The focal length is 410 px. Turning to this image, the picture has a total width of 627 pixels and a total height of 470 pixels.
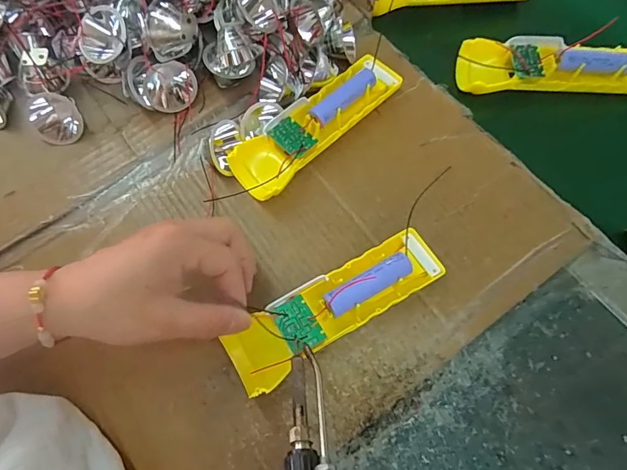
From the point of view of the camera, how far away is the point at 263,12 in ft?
1.075

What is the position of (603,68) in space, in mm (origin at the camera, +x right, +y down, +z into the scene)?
(228, -132, 347)

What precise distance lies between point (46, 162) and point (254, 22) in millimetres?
207

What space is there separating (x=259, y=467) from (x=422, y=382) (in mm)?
123

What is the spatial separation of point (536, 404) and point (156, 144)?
34.2 cm

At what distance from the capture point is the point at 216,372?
0.943ft

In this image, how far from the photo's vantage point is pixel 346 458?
275 mm

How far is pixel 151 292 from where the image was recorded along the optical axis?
21.7 cm

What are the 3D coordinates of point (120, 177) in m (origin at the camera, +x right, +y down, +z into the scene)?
(-0.161, -0.048, 0.328)

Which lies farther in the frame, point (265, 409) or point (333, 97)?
point (333, 97)

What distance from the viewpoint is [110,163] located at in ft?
1.080

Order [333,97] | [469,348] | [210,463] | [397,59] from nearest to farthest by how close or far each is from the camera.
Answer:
[210,463] → [469,348] → [333,97] → [397,59]

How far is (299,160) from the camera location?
0.317 meters

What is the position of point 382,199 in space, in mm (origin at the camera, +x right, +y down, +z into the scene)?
(53, -28, 331)

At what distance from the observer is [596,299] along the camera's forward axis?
30.5cm

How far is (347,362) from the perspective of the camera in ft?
0.956

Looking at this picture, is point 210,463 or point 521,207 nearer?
point 210,463

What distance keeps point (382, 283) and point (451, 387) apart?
0.283 ft

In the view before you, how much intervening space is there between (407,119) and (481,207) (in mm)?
94

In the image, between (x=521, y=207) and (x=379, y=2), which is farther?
(x=379, y=2)

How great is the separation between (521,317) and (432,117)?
169mm

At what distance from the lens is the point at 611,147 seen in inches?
16.00

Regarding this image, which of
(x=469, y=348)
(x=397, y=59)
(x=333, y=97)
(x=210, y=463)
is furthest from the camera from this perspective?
(x=397, y=59)
